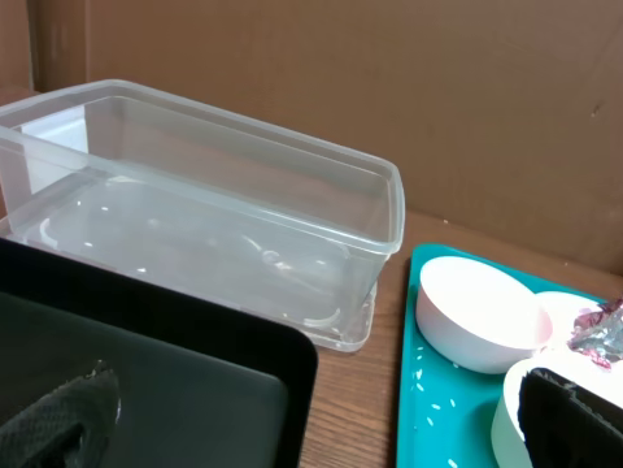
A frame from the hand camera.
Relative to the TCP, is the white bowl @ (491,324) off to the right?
yes
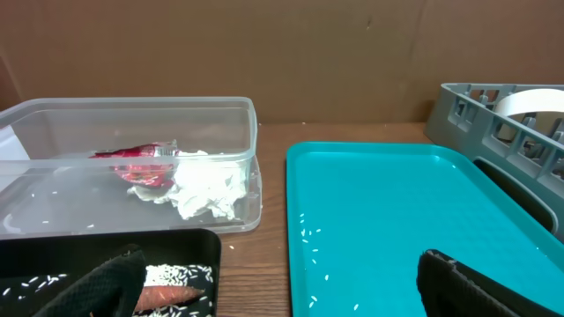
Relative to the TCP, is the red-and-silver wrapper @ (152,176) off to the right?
no
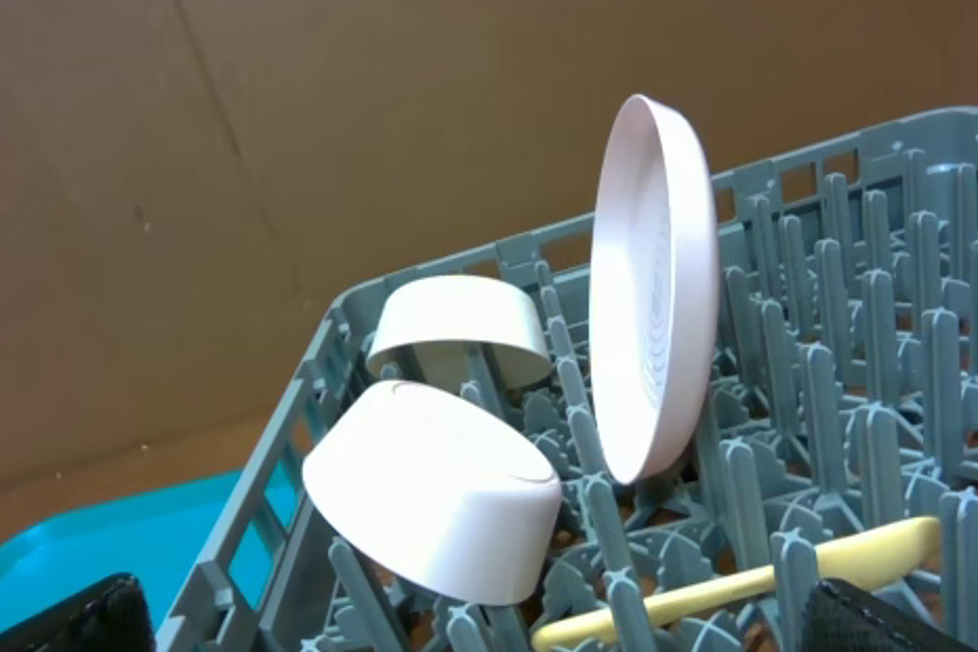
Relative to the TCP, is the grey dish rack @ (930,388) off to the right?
yes
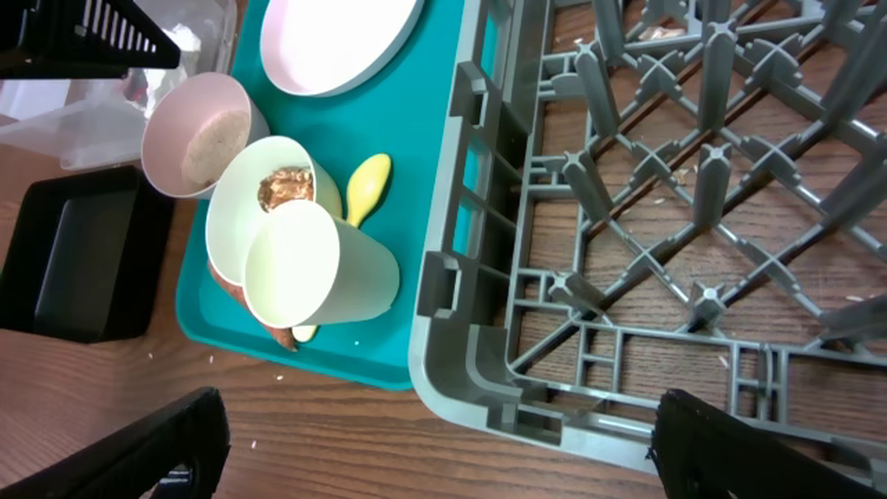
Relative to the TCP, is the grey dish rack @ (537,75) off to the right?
yes
